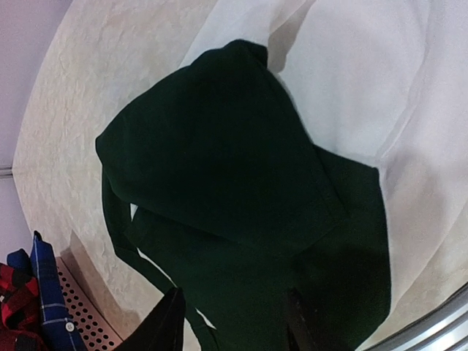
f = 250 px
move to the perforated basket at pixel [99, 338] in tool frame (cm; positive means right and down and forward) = (-21.5, 28.5, 9.9)
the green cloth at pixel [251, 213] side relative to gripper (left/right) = right
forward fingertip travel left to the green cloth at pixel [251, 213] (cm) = 9.8
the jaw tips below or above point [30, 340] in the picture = above
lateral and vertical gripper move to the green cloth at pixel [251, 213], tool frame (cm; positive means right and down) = (1.4, 2.3)
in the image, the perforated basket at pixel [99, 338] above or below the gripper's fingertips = below
